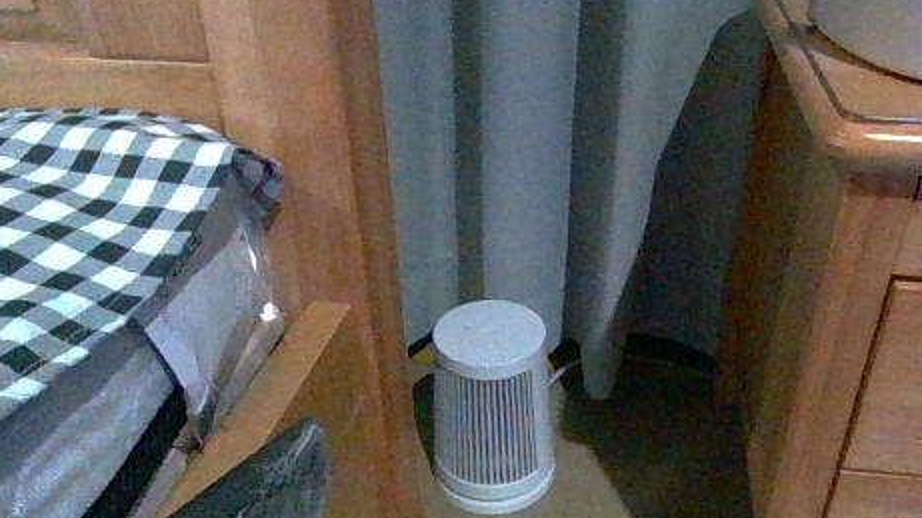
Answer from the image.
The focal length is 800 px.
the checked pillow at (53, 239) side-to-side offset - 198 millimeters to the left
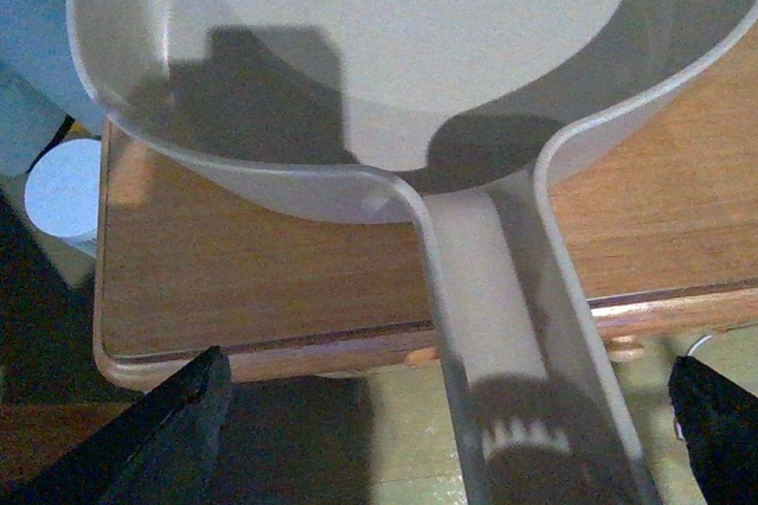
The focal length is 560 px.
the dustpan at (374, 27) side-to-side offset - 18 millimeters to the left
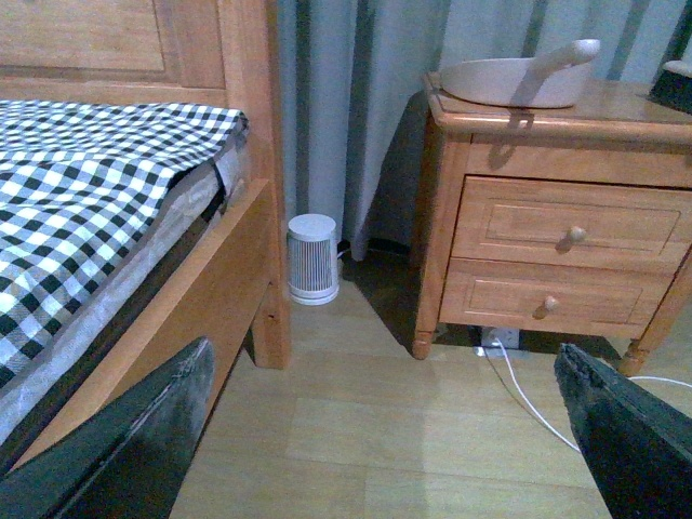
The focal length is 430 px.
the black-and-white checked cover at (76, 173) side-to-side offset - 234 millimeters to the left
